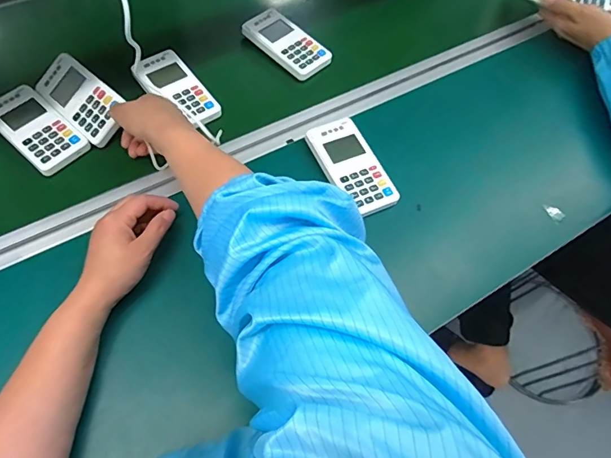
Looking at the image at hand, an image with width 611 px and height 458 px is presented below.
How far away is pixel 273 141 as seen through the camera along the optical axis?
607 millimetres

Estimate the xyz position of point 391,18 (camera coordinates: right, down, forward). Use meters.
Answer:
(0.275, -0.677, 1.444)

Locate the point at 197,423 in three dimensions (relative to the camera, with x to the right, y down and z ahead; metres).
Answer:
(-0.107, 0.191, 0.426)

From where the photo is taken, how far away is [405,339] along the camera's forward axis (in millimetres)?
241

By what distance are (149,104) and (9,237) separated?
0.732 ft

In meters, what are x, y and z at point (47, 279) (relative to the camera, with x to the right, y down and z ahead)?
(-0.302, 0.059, 0.492)

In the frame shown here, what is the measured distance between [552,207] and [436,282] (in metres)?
0.246

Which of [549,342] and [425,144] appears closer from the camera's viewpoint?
[425,144]

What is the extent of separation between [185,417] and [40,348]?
152 millimetres

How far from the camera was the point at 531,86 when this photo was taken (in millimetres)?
792

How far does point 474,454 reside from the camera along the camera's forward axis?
0.174 metres

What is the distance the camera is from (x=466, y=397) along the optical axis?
0.230 metres

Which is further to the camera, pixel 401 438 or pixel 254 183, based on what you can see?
pixel 254 183

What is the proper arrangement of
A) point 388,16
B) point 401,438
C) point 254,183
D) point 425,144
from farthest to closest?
point 388,16 → point 425,144 → point 254,183 → point 401,438

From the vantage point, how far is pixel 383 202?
0.565 m

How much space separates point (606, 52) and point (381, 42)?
2.779 feet

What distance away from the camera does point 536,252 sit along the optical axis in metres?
0.602

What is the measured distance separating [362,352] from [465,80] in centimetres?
63.6

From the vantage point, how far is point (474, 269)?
0.563m

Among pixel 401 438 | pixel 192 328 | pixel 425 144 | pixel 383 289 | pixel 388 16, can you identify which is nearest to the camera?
pixel 401 438

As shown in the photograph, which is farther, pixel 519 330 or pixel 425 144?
pixel 519 330

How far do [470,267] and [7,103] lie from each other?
25.07 inches

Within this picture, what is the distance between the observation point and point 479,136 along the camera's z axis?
0.718 meters
